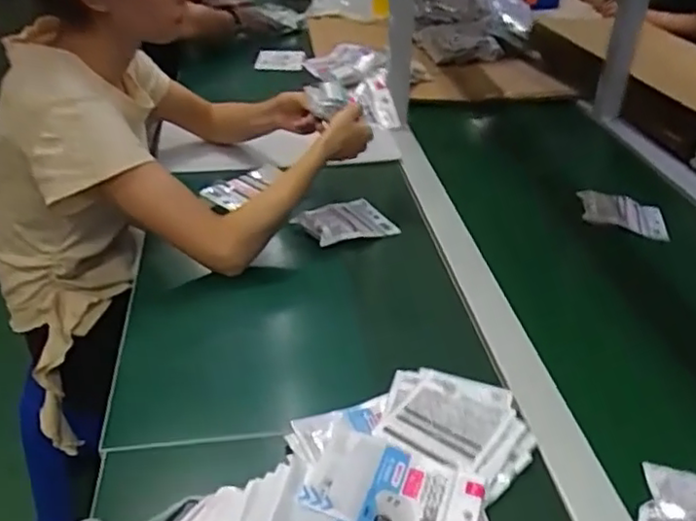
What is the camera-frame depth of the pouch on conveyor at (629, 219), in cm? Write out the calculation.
Edge pixels: (581, 202), (666, 225)
True size parallel to the image plane ≈ 13.6 cm
Size in pixels = sqrt((666 - 581)^2 + (225 - 202)^2) = 88 px
Focal length ≈ 670 px
Distance from the camera = focal length * true size / size in pixels = 670 * 13.6 / 88 = 103.5 cm
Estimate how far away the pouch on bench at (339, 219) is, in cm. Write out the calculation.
Edge pixels: (290, 221), (400, 232)
True size parallel to the image plane ≈ 15.8 cm
Size in pixels = sqrt((400 - 290)^2 + (232 - 221)^2) = 111 px
Distance from the camera = focal length * true size / size in pixels = 670 * 15.8 / 111 = 95.4 cm
